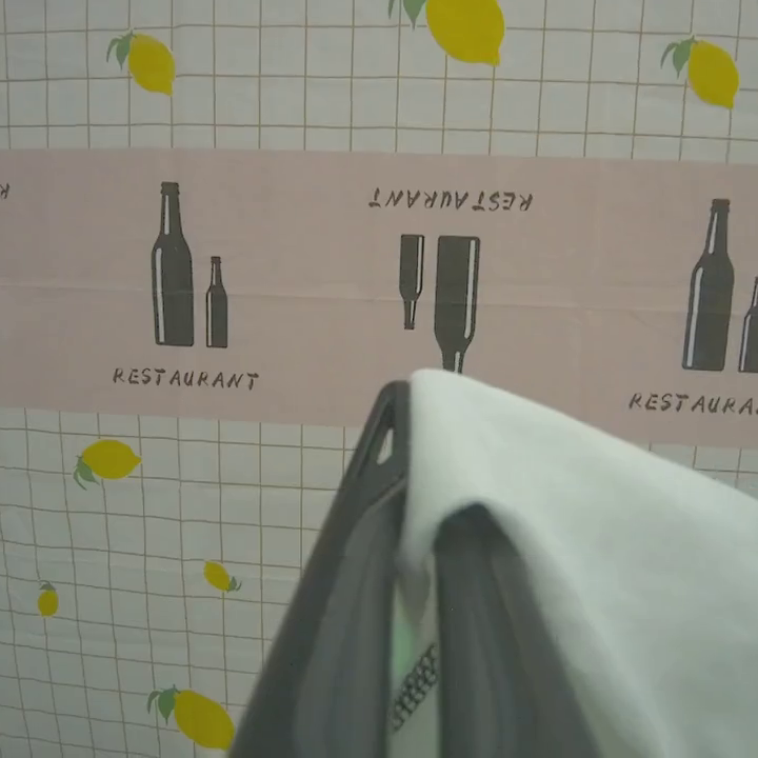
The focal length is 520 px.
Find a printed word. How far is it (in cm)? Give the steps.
Location: (389, 198)
Opposite edges: (372, 198), (532, 202)
Apparent size = √((532 − 372)² + (202 − 198)²) = 160 px
Physical size ≈ 17.1 cm
Depth = focal length × physical size ÷ apparent size = 520 × 17.1 ÷ 160 = 55.6 cm
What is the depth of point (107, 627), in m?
0.658
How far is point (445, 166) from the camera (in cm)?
54.9
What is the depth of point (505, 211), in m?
0.552
